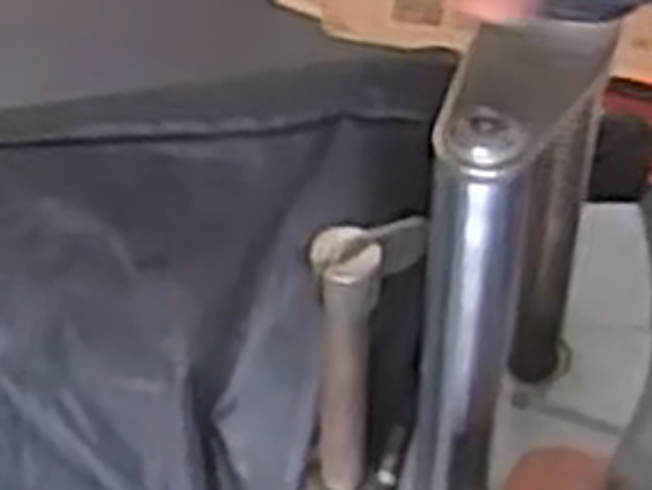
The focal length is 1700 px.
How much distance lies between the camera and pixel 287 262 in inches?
19.23

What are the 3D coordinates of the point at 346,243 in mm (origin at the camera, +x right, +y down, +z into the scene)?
(5, 0, 432)

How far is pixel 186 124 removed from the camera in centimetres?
46.1

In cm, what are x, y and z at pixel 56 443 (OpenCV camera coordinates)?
(-8.6, 6.3, 53.7)

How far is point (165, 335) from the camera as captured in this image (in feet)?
1.566

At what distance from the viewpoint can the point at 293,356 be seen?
0.504m

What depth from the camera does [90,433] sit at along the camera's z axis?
53.0cm

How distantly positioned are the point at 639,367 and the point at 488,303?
0.100 meters

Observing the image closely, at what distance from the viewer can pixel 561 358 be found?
46.3 centimetres

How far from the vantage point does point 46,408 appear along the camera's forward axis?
20.74 inches

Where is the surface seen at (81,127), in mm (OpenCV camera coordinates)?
(-66, -32, 457)

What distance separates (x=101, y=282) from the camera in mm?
472

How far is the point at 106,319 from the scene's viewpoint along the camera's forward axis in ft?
1.581
